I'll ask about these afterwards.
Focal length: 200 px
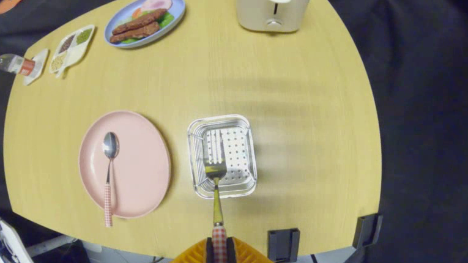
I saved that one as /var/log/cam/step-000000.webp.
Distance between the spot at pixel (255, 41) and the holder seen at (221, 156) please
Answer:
10.4 in
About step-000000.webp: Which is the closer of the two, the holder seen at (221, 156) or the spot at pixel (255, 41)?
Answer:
the holder seen at (221, 156)
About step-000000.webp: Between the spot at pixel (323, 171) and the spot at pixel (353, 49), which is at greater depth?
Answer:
the spot at pixel (353, 49)
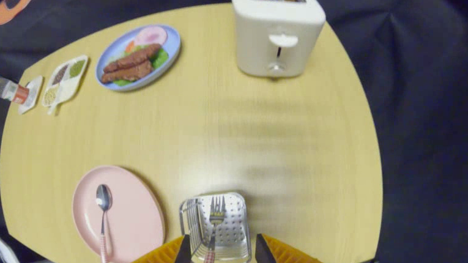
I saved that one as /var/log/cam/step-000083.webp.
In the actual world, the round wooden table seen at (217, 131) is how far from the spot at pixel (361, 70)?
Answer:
26.1 in
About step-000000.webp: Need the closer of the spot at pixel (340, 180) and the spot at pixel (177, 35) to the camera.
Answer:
the spot at pixel (340, 180)
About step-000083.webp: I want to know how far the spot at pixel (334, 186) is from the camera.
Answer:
11.2 in
